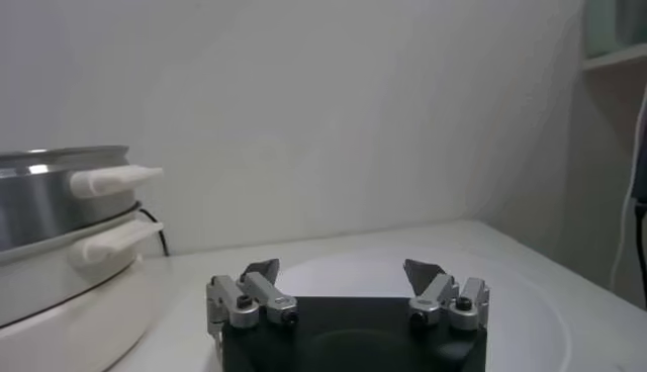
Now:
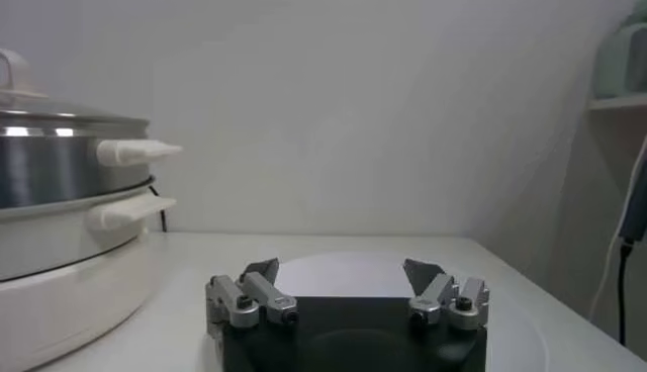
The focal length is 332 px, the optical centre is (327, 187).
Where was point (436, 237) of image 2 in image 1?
[441, 223]
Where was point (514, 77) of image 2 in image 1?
[499, 48]
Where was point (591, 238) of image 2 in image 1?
[603, 202]
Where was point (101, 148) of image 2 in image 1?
[74, 180]
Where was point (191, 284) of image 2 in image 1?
[195, 305]
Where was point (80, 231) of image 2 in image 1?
[65, 269]
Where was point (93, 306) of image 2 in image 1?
[90, 343]
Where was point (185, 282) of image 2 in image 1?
[189, 303]
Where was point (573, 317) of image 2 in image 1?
[591, 290]
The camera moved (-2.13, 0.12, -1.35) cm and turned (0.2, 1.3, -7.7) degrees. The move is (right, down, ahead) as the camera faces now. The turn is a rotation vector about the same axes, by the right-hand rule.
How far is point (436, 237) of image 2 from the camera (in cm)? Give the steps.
In image 1: (441, 223)
Lens distortion: small
Corrected for the turn = (441, 223) rotated by (-0.2, -1.3, 7.7) degrees = (427, 238)
Parallax in x = 427 − 436 = -9 px, too small to triangulate
Depth ≈ 68.8 cm
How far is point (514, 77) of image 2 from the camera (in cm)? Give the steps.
In image 1: (499, 48)
Lens distortion: small
Corrected for the turn = (499, 48) rotated by (-0.2, -1.3, 7.7) degrees = (506, 74)
Parallax in x = 506 − 514 = -8 px, too small to triangulate
Depth ≈ 63.6 cm
